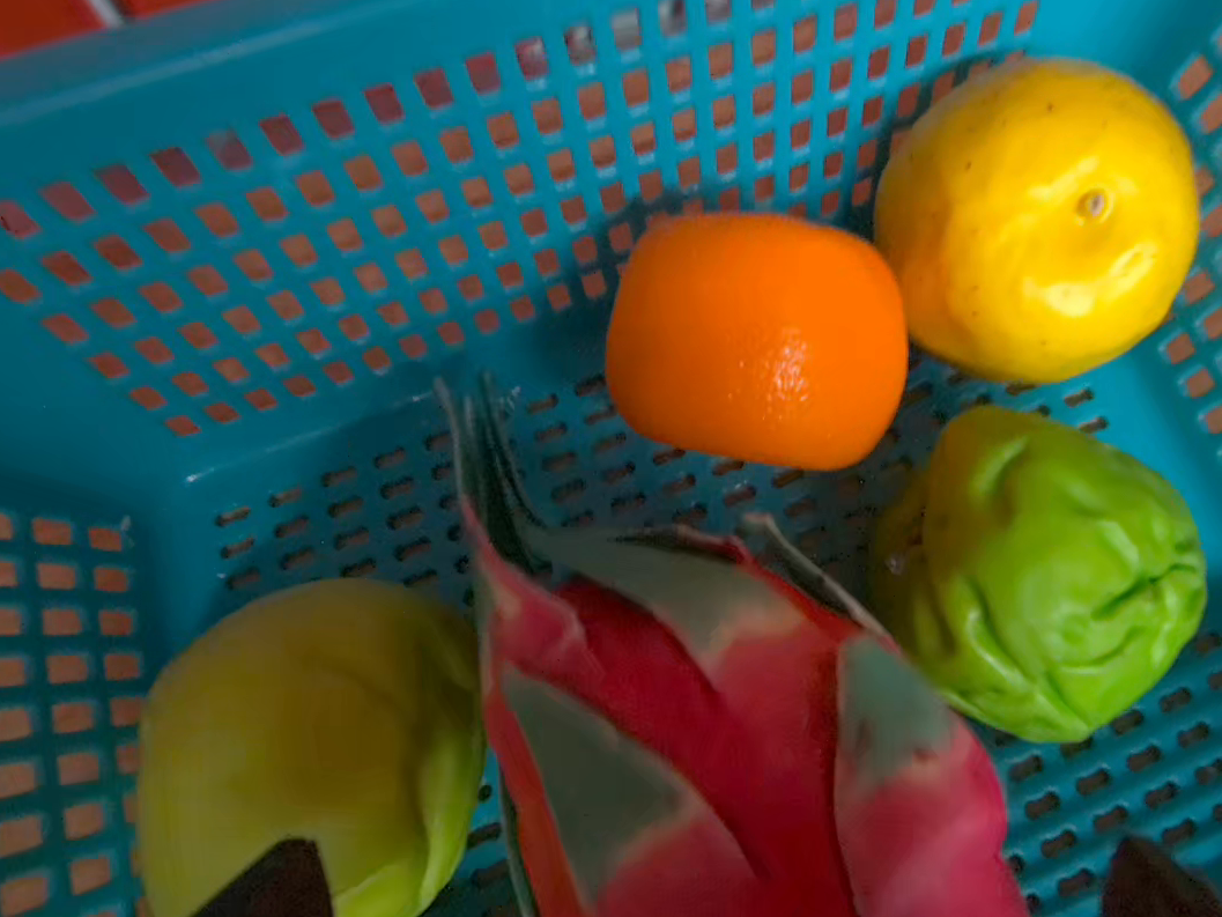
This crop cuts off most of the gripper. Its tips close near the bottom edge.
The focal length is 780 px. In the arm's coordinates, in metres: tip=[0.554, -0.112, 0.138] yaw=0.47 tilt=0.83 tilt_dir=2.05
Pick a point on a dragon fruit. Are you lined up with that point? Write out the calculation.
Dragon fruit: pixel (733, 813)
Going straight down, the gripper lands at: (702, 854)
Error right in the picture ~ 0.005 m
Error up in the picture ~ 0.006 m
Picture right, in the arm's axes = (cos(yaw), sin(yaw)) = (cos(0.47), sin(0.47)) = (0.892, 0.453)
Picture up, in the arm's axes = (-sin(yaw), cos(yaw)) = (-0.453, 0.892)
Move = error right * picture right + error up * picture up = 0.005 * (0.892, 0.453) + 0.006 * (-0.453, 0.892) = (0.002, 0.008) m
New position = tip + move = (0.554, -0.112) + (0.002, 0.008) = (0.556, -0.104) m
Distance to move = sqrt(0.002**2 + 0.008**2) = 0.008 m
Lined up (within 0.02 m)? 0.008 < 0.02, so yes
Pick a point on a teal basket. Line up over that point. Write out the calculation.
Teal basket: pixel (420, 7)
Going straight down, the gripper lands at: (702, 854)
Error right in the picture ~ -0.054 m
Error up in the picture ~ 0.141 m
Picture right, in the arm's axes = (cos(yaw), sin(yaw)) = (cos(0.47), sin(0.47)) = (0.892, 0.453)
Picture up, in the arm's axes = (-sin(yaw), cos(yaw)) = (-0.453, 0.892)
Move = error right * picture right + error up * picture up = -0.054 * (0.892, 0.453) + 0.141 * (-0.453, 0.892) = (-0.112, 0.101) m
New position = tip + move = (0.554, -0.112) + (-0.112, 0.101) = (0.442, -0.011) m
Distance to move = sqrt((-0.112)**2 + 0.101**2) = 0.151 m
Lined up to begin with (within 0.02 m)? 0.151 >= 0.02, so no
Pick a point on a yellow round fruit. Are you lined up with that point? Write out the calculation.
Yellow round fruit: pixel (1036, 219)
Going straight down, the gripper lands at: (702, 854)
Error right in the picture ~ 0.075 m
Error up in the picture ~ 0.118 m
Picture right, in the arm's axes = (cos(yaw), sin(yaw)) = (cos(0.47), sin(0.47)) = (0.892, 0.453)
Picture up, in the arm's axes = (-sin(yaw), cos(yaw)) = (-0.453, 0.892)
Move = error right * picture right + error up * picture up = 0.075 * (0.892, 0.453) + 0.118 * (-0.453, 0.892) = (0.013, 0.139) m
New position = tip + move = (0.554, -0.112) + (0.013, 0.139) = (0.567, 0.027) m
Distance to move = sqrt(0.013**2 + 0.139**2) = 0.140 m
Lined up (within 0.02 m)? 0.140 >= 0.02, so no
